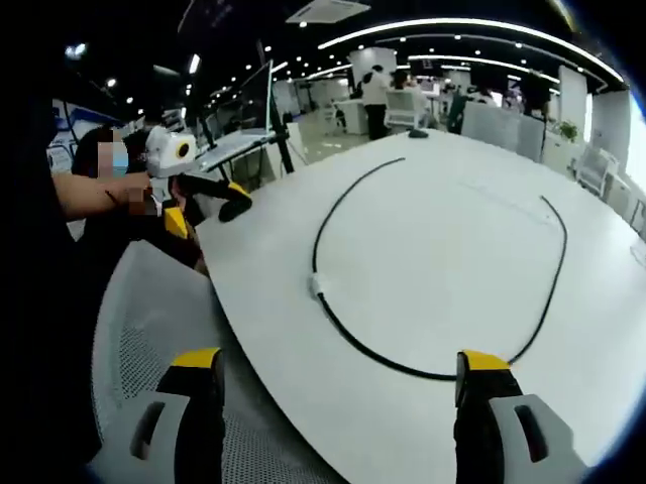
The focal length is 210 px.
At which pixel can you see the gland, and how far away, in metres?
(315,287), 0.295 metres

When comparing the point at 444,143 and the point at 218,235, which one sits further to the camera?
the point at 444,143

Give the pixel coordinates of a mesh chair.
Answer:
[163,334]

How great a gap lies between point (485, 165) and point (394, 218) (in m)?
0.487

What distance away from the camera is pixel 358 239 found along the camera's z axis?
1.202 feet

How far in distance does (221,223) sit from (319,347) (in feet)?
1.435

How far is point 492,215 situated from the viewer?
0.353 m

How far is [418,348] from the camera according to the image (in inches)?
8.17

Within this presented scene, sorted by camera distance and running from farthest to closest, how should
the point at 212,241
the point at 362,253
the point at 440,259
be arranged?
the point at 212,241 > the point at 362,253 > the point at 440,259

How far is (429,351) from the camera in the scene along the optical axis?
0.661 feet

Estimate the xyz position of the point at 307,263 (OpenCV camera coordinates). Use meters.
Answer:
(-0.040, 0.022, 0.345)

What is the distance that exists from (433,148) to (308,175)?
1.683 feet

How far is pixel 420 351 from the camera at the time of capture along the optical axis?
0.204 metres

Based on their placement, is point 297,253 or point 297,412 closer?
point 297,412

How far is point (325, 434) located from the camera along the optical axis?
15.3cm

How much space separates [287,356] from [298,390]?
46 mm

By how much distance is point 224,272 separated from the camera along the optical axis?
1.186 ft

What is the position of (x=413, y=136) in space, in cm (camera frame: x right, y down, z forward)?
(37.9, -53.1, 84.6)

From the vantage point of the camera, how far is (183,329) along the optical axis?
225mm
